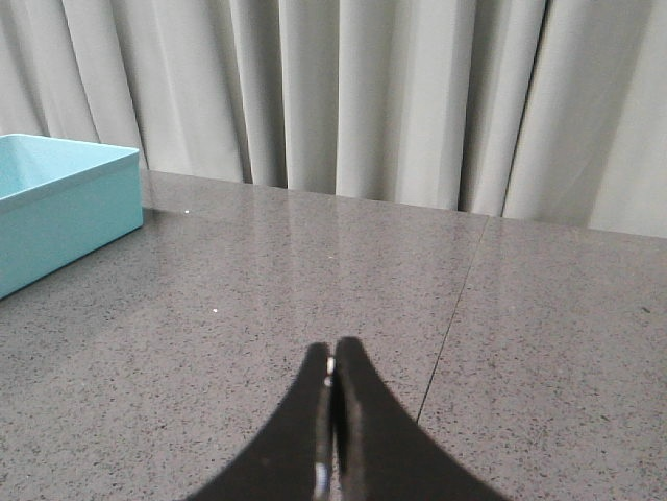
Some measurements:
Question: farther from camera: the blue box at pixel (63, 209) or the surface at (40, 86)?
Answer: the surface at (40, 86)

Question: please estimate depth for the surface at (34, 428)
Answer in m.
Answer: 0.365 m

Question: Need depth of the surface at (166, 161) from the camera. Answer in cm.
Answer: 90.9 cm

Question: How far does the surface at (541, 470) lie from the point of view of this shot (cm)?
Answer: 32.9 cm

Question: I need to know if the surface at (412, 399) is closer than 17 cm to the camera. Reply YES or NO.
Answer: NO

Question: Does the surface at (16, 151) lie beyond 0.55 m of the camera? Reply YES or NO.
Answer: YES

